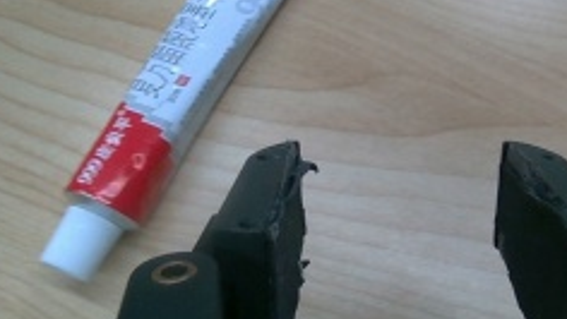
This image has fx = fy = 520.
camera range to the spot at <166, 58> - 16.1 centimetres.
3D distance between the spot at <102, 209> and the tube at <181, 73> - 4.5 centimetres.
the spot at <493, 291> to the spot at <342, 171> straight line - 5.7 centimetres.
the tube at <181, 73> camera distance - 15.8 centimetres.
deeper of the spot at <138, 22> and the spot at <342, 171> - The spot at <138, 22>.
